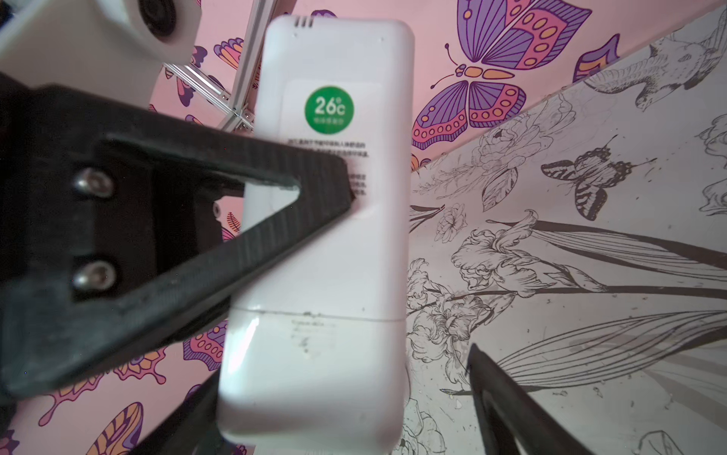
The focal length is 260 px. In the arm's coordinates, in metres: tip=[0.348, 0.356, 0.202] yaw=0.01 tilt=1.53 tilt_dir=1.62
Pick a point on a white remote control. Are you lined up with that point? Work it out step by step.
White remote control: pixel (326, 256)
Spot straight below the gripper: (354, 368)
Offset right in the image ≈ 0.032 m, ignoring height (the point only appears left of the landing spot because of the viewpoint)
Offset up in the image ≈ -0.001 m
Image right, in the arm's axes = (cos(yaw), sin(yaw)) = (cos(0.01), sin(0.01)) = (1.000, 0.010)
Image up, in the arm's axes = (-sin(yaw), cos(yaw)) = (-0.010, 1.000)
Move = offset right · image right + offset up · image up = 0.032 · (1.000, 0.010) + (-0.001) · (-0.010, 1.000) = (0.032, -0.001) m
New position = tip + move = (0.348, 0.356) + (0.032, -0.001) = (0.380, 0.355) m
Length of the move = √(0.032² + (-0.001)²) = 0.032 m
Lined up (within 0.02 m)? 0.032 ≥ 0.02, so no
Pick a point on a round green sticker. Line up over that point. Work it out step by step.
Round green sticker: pixel (328, 109)
Spot straight below the gripper: (354, 368)
Offset right in the image ≈ 0.056 m, ignoring height (the point only appears left of the landing spot because of the viewpoint)
Offset up in the image ≈ 0.027 m
Image right, in the arm's axes = (cos(yaw), sin(yaw)) = (cos(0.01), sin(0.01)) = (1.000, 0.010)
Image up, in the arm's axes = (-sin(yaw), cos(yaw)) = (-0.010, 1.000)
Move = offset right · image right + offset up · image up = 0.056 · (1.000, 0.010) + 0.027 · (-0.010, 1.000) = (0.056, 0.028) m
New position = tip + move = (0.348, 0.356) + (0.056, 0.028) = (0.404, 0.384) m
Length of the move = √(0.056² + 0.028²) = 0.063 m
Lined up before moving (within 0.02 m)? 0.063 ≥ 0.02, so no
